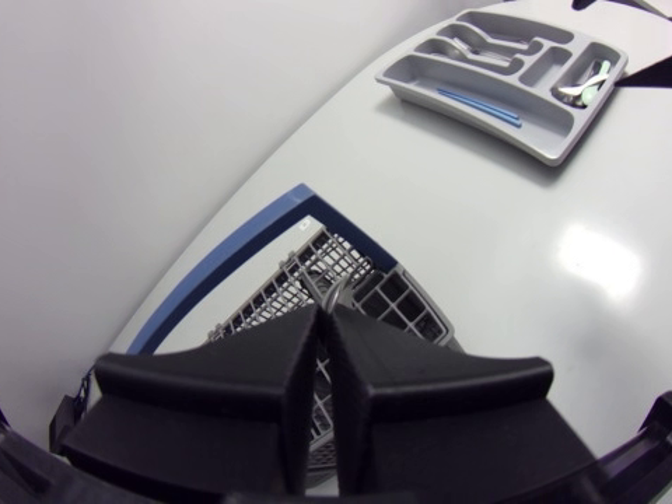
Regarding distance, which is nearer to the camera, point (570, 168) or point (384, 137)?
point (570, 168)

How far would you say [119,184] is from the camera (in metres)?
0.531

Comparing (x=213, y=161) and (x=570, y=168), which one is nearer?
(x=570, y=168)

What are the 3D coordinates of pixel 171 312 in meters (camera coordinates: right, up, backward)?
(-0.088, -0.034, -0.152)

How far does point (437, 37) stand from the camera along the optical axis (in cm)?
46.9

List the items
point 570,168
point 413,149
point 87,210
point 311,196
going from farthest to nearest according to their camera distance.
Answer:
point 87,210 → point 413,149 → point 570,168 → point 311,196

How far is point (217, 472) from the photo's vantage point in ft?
0.107

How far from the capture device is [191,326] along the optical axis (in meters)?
0.512

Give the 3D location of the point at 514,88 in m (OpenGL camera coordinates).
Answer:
(0.241, 0.211, -0.333)

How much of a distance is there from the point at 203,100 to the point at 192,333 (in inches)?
17.76

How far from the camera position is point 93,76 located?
1.283 ft

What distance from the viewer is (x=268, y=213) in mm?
159

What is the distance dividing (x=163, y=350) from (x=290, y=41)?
689 millimetres

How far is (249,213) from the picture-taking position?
591 millimetres

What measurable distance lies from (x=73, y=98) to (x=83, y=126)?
0.062 meters

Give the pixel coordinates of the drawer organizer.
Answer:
(522, 136)

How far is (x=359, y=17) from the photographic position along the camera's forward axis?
0.605 metres

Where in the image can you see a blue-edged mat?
[219, 273]

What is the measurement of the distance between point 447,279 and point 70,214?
703 millimetres
